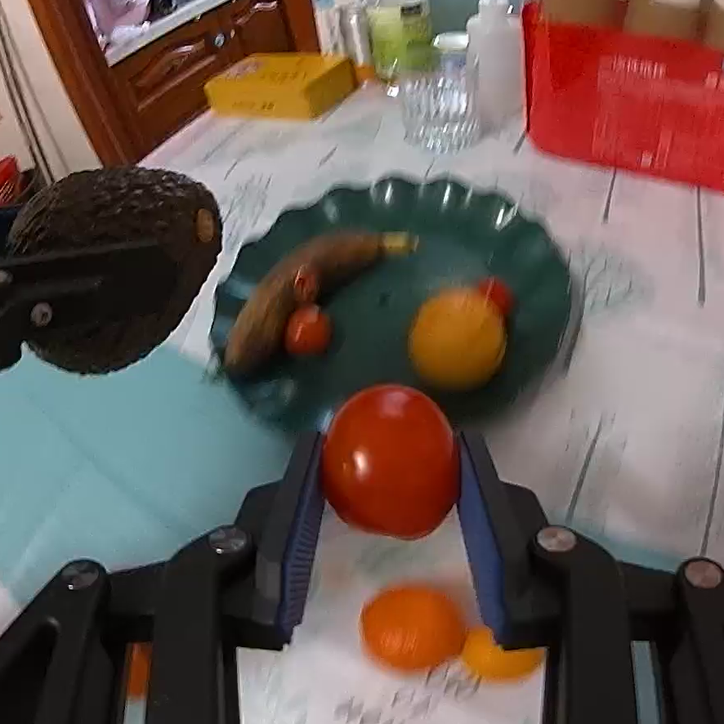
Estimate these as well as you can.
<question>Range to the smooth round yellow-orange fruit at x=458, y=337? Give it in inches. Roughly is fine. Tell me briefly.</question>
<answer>The smooth round yellow-orange fruit at x=458, y=337 has a depth from the camera of 10 inches.</answer>
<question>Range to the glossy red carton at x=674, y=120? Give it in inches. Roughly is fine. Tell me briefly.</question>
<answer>The glossy red carton at x=674, y=120 has a depth from the camera of 14 inches.</answer>
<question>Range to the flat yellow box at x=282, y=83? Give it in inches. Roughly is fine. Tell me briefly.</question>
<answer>The flat yellow box at x=282, y=83 has a depth from the camera of 22 inches.</answer>
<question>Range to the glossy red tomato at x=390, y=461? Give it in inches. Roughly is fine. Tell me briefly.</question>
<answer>The glossy red tomato at x=390, y=461 has a depth from the camera of 4 inches.</answer>
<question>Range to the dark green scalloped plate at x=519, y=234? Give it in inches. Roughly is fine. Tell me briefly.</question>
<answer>The dark green scalloped plate at x=519, y=234 has a depth from the camera of 14 inches.</answer>
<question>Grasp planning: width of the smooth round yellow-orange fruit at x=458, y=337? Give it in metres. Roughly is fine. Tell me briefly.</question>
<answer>The real-world width of the smooth round yellow-orange fruit at x=458, y=337 is close to 0.05 metres.</answer>
